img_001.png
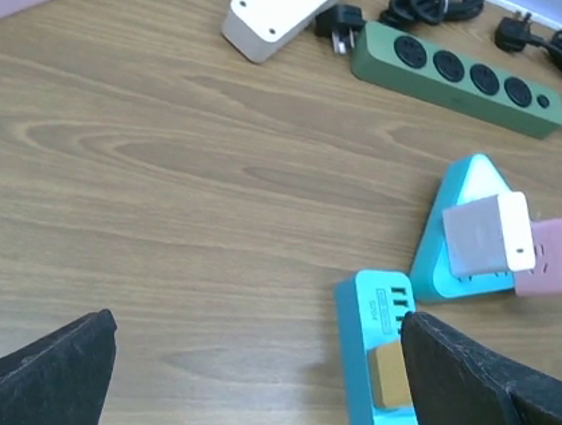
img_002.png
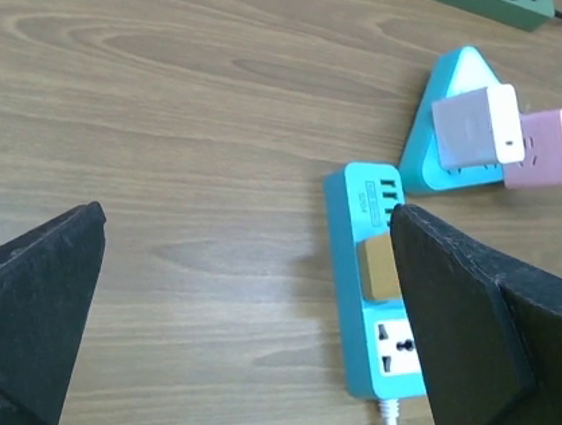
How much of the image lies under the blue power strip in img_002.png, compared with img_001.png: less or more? more
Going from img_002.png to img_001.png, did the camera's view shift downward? no
